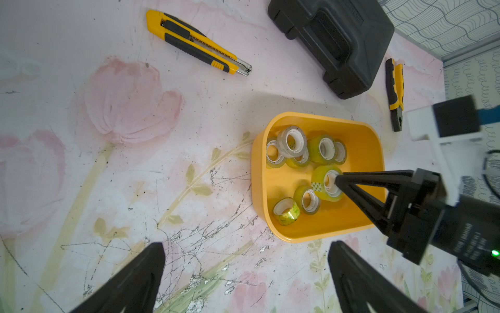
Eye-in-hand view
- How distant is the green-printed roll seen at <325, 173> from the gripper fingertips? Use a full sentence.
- Right now, the green-printed roll seen at <325, 173> is 9.5 inches from the gripper tips.
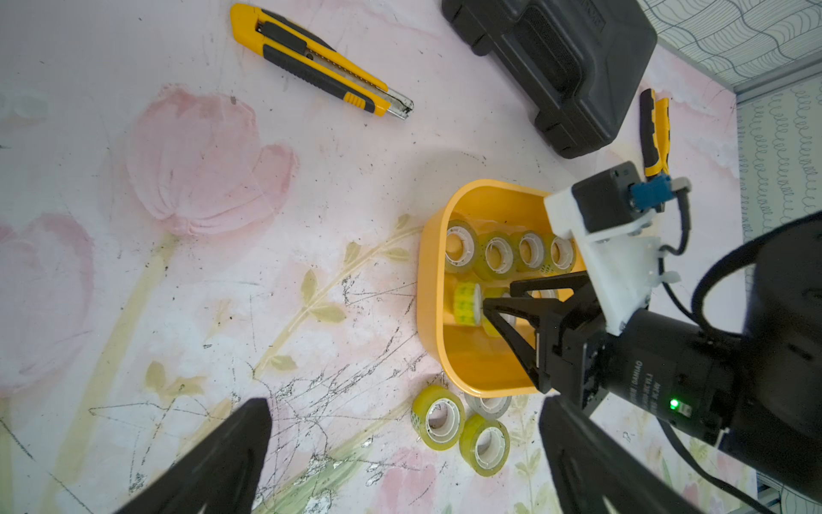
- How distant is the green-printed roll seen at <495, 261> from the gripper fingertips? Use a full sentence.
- Right now, the green-printed roll seen at <495, 261> is 8.8 inches from the gripper tips.
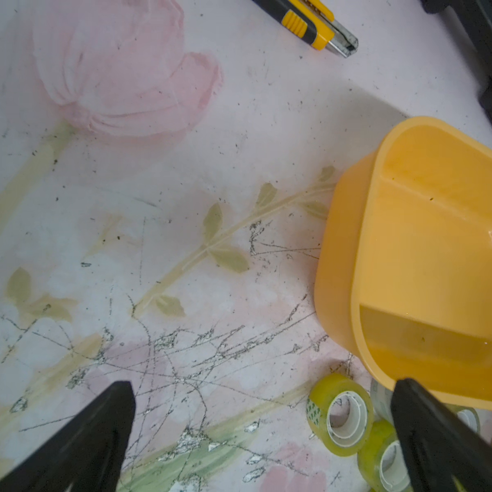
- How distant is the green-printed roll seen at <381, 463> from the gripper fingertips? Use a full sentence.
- Right now, the green-printed roll seen at <381, 463> is 6.9 inches from the gripper tips.
